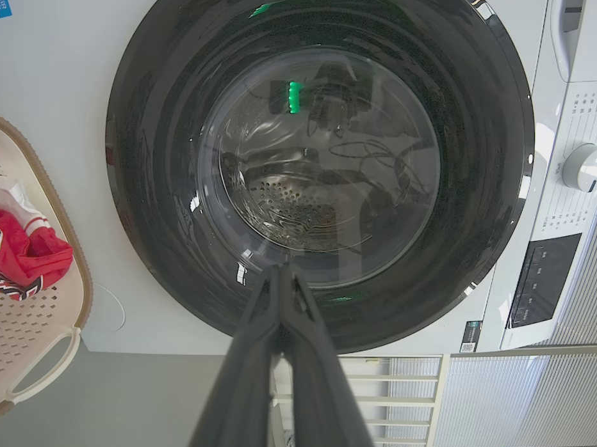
(1) Does the point at 314,67 lie beyond 100 millimetres of the camera?
(a) No
(b) Yes
Solution: b
(2) Can you tell me which is farther away, the point at 56,158 or the point at 439,52?
(a) the point at 56,158
(b) the point at 439,52
Solution: a
(3) Estimate how far from the lens the point at 387,307 is.
(a) 213 millimetres
(b) 400 millimetres
Solution: b
(4) What's the depth of the point at 307,232 in this frame?
(a) 405 millimetres
(b) 832 millimetres
Solution: a
(5) Please tell me the depth of the point at 53,23 as seen from the camera.
(a) 434 millimetres
(b) 304 millimetres
Solution: b
(6) How far is the point at 408,265 from me, looking through this camera?
(a) 386 millimetres
(b) 229 millimetres
(c) 136 millimetres
(d) 649 millimetres
Solution: a
